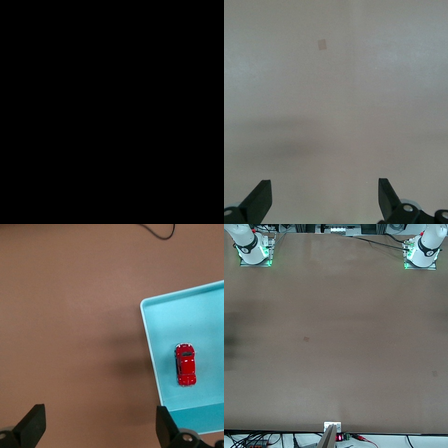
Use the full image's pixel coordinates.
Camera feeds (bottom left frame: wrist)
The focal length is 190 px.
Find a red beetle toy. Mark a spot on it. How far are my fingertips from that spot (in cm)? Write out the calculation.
Where the fingertips would meet: pixel (102, 410), depth ≈ 16.4 cm
Red beetle toy: pixel (185, 364), depth ≈ 45.9 cm
Forward = object depth - fingertip depth = 45.9 - 16.4 = 29.5 cm
Right of the fingertips ≈ 18.2 cm
Down from the fingertips ≈ -0.4 cm
Straight-line distance = sqrt(forward^2 + right^2 + down^2) = sqrt(29.5^2 + 18.2^2 + (-0.4)^2) = 34.7 cm
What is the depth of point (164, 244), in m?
0.457
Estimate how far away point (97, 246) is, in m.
0.473
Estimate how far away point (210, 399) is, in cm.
50.5
